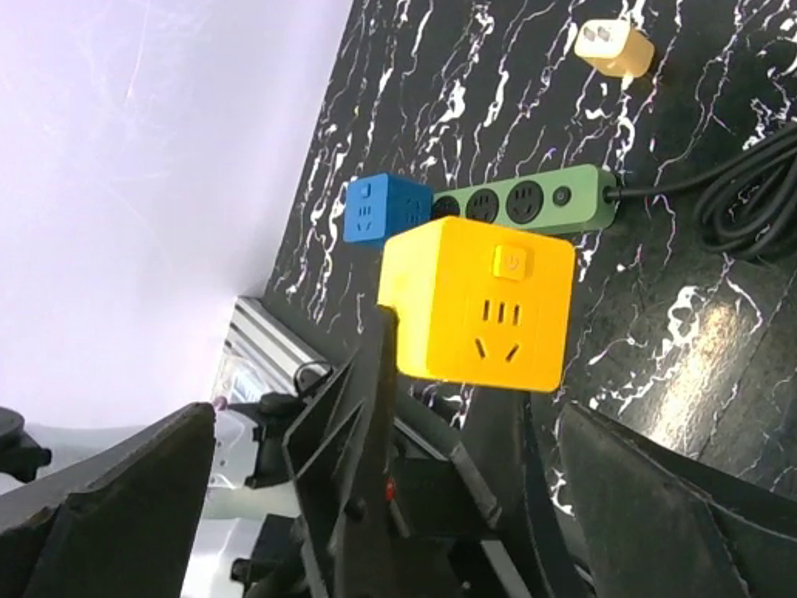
### Using pixel coordinates with the origin at the top-left corner, does the yellow plug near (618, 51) have a larger x value than the yellow socket cube near (476, 291)?
Yes

### If this scene were split into depth-ordered layers for compositing, would the layer for the yellow socket cube near (476, 291) sit above the layer for the yellow plug?
Yes

### Trimming the image from the bottom edge upward, which of the yellow socket cube near (476, 291) or the green power strip stays visible longer?
The green power strip

### Would pulling the yellow plug toward the yellow socket cube near (476, 291) mean dragging it to the right in the image?
No

### Suppose the picture is rotated 270 degrees clockwise. Is the green power strip then in the top or bottom half?
Top

### If something struck the green power strip on its left as seen in the photo, would the green power strip move toward the edge or the middle of the frame?
The edge

